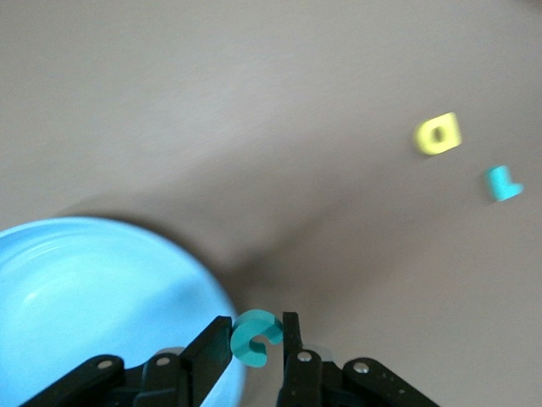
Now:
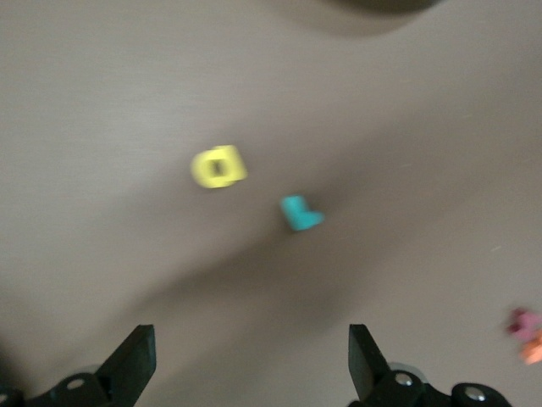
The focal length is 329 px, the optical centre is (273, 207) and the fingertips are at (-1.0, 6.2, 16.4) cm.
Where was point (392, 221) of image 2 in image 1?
out of view
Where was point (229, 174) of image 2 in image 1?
[447, 140]
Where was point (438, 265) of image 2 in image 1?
out of view
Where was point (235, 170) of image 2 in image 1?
[452, 136]
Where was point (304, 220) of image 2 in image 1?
[505, 191]
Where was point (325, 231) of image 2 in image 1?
[522, 201]
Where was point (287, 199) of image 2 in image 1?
[493, 170]
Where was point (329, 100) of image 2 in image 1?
out of view
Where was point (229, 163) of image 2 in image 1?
[447, 130]
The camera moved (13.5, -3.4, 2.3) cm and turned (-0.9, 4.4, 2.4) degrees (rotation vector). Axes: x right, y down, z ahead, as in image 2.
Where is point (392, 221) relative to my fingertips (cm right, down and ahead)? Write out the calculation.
In image 1: out of view, so can't triangulate
Depth ~ 25.3 cm
Right of the camera = (x - centre x) * depth / focal length = (392 - 273) * 25.3 / 329 = 9.2 cm
Down from the camera = (y - centre y) * depth / focal length = (221 - 207) * 25.3 / 329 = 1.1 cm
Offset = (right, down, depth) - fingertips = (9.2, 1.1, 25.3) - (-1.0, 6.2, 16.4) = (10.2, -5.1, 8.9) cm
Is that point where the fingertips would close? no
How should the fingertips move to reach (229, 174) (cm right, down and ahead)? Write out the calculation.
In image 1: (447, 140)
Lens distortion: small
Without the rotation = (447, 140) rotated by (0.9, -4.4, -2.4) degrees = (413, 131)
Shift in x = 413 - 229 = 184 px
Pixels from centre = 413 - 273 = 140 px
Depth = (focal length * move right - pixels from centre * move ahead) / shift = (329 * 13.5 - 140 * 2.3) / 184 = (4441.5 - 322) / 184 = 4119.5 / 184 = 22.4 cm
Right of the camera = (x - centre x) * depth / focal length = (229 - 273) * 22.4 / 329 = -3.0 cm
Down from the camera = (y - centre y) * depth / focal length = (174 - 207) * 22.4 / 329 = -2.2 cm
Offset = (right, down, depth) - fingertips = (-3.0, -2.2, 22.4) - (-1.0, 6.2, 16.4) = (-2.0, -8.4, 6.0) cm
Is that point where the fingertips would close? no
